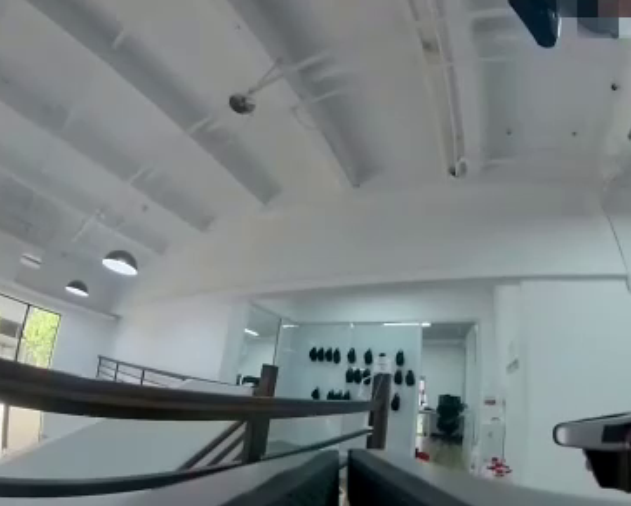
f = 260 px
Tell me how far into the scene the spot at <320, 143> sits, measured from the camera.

2.87 metres

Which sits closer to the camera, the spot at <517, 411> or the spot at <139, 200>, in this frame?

the spot at <517, 411>

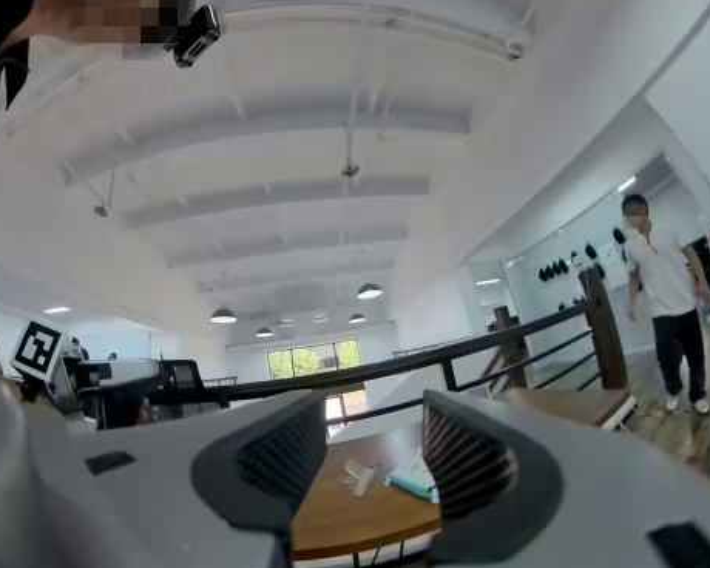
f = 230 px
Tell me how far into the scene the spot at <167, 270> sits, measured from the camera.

4.58 metres

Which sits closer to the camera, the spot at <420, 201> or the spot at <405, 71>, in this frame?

the spot at <405, 71>

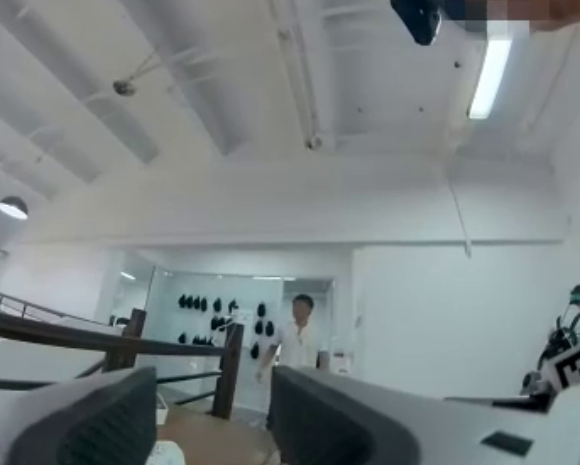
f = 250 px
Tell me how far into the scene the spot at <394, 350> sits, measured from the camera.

2.22 metres

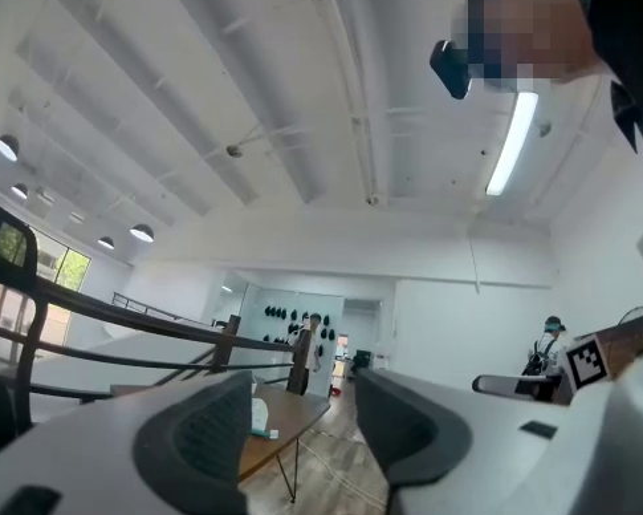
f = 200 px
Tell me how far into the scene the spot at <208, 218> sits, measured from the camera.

4.64 metres

